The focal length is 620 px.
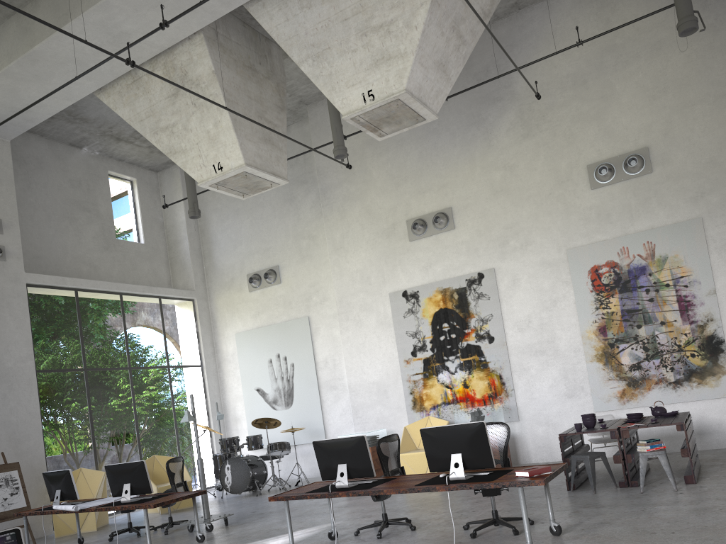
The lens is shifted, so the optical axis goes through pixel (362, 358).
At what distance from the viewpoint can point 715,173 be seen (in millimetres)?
10285

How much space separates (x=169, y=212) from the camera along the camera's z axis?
54.6 ft

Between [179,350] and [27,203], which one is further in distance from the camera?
[179,350]

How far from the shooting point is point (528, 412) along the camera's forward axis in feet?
39.0

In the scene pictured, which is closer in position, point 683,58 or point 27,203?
point 683,58

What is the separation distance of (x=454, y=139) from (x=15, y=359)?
9.56 m

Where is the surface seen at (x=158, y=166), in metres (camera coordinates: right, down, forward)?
(-5.40, -5.08, 16.44)

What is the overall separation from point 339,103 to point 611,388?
6728 millimetres

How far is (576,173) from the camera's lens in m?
11.4

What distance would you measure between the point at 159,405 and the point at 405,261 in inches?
975

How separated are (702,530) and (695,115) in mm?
7717

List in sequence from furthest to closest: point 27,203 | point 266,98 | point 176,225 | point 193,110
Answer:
point 176,225
point 27,203
point 266,98
point 193,110

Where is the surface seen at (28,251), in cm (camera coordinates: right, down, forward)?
(-712, -229, 1326)

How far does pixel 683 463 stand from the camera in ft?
30.9

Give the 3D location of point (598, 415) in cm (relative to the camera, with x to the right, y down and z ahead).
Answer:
(426, 103, 1126)

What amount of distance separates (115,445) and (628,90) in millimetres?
28135

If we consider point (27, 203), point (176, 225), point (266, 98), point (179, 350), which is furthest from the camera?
point (179, 350)

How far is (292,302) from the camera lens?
15.2 meters

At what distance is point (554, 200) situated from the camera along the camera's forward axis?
11.6 m

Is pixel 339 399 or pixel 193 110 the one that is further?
pixel 339 399

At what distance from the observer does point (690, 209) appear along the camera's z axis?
413 inches

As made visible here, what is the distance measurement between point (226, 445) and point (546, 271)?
763 cm

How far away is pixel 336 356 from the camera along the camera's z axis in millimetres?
14596
